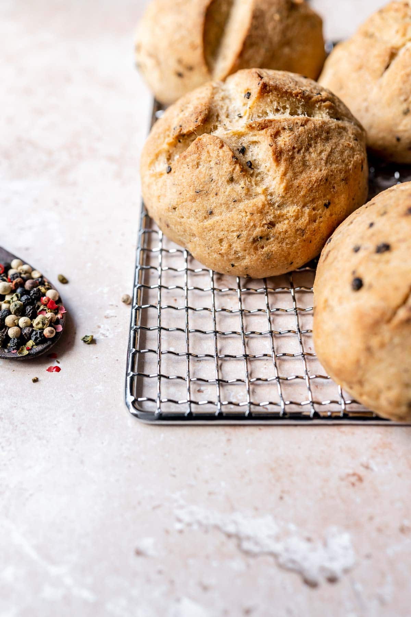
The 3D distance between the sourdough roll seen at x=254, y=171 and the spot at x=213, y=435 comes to 0.110 m.
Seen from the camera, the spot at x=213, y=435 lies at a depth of 0.262 m.
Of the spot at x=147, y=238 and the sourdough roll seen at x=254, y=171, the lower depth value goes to the sourdough roll seen at x=254, y=171.
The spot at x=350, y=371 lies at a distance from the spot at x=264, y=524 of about 0.065 m.
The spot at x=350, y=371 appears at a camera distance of 0.238 m.
